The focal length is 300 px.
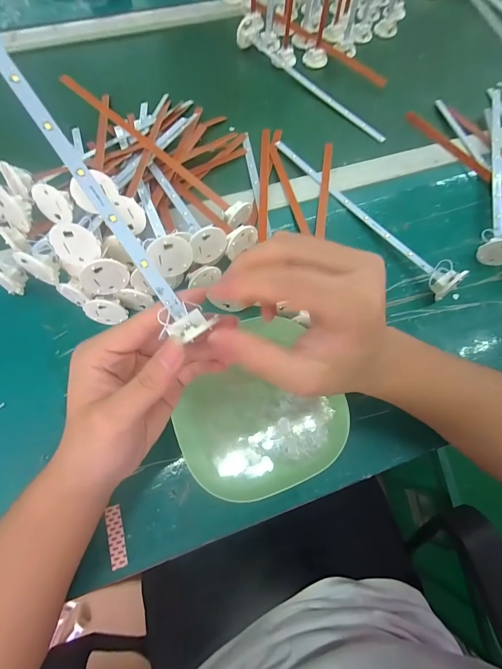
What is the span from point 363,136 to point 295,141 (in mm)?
115

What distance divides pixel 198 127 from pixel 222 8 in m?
0.327

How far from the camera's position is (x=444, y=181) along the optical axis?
15.40 inches

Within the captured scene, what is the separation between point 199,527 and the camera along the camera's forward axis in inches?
9.85

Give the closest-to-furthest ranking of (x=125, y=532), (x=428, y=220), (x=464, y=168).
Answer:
(x=125, y=532) < (x=428, y=220) < (x=464, y=168)

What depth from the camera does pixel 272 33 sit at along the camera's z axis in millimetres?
498

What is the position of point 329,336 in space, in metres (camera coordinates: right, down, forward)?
(0.041, 0.001, 0.158)

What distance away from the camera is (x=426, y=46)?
52.3cm

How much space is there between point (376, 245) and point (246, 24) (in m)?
0.435

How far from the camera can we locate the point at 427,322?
1.038 ft

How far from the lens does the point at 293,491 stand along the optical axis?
0.826 ft

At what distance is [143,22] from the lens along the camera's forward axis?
1.751ft

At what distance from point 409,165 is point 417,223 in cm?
10.2

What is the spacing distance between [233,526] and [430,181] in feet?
1.493

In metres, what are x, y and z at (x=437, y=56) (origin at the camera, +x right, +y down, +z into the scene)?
(0.313, -0.468, 0.511)

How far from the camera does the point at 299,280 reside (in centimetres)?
14.9

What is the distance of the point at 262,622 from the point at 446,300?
1.386 feet

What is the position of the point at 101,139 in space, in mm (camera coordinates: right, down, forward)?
(-174, -228, 355)

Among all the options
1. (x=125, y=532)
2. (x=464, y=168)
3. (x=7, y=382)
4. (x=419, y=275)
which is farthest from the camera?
(x=464, y=168)

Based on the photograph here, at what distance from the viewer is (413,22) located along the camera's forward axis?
0.550 metres

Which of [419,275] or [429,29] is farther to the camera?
[429,29]

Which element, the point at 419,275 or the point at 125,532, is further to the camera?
the point at 419,275
